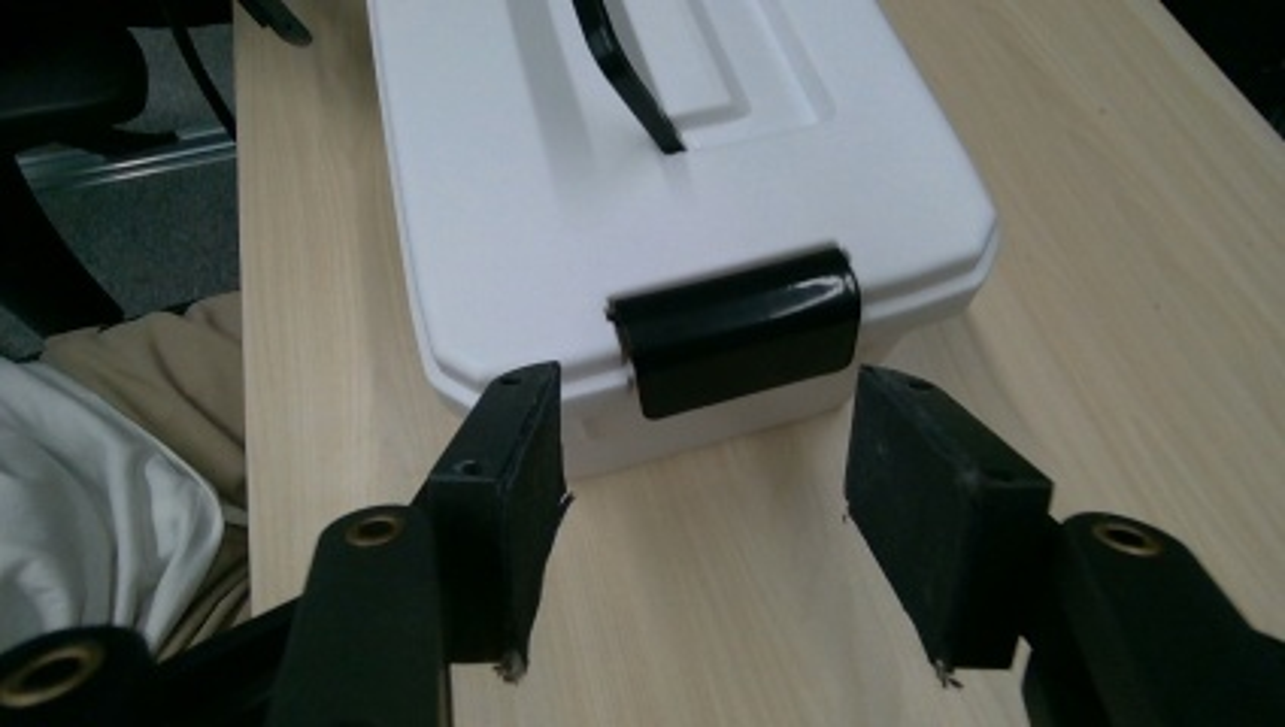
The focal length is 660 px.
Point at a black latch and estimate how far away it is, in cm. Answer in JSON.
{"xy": [747, 331], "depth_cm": 18.5}
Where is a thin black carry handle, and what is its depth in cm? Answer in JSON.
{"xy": [622, 68], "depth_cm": 17.7}
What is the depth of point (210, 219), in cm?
117.3
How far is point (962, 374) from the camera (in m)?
0.329
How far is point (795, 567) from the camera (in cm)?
29.5
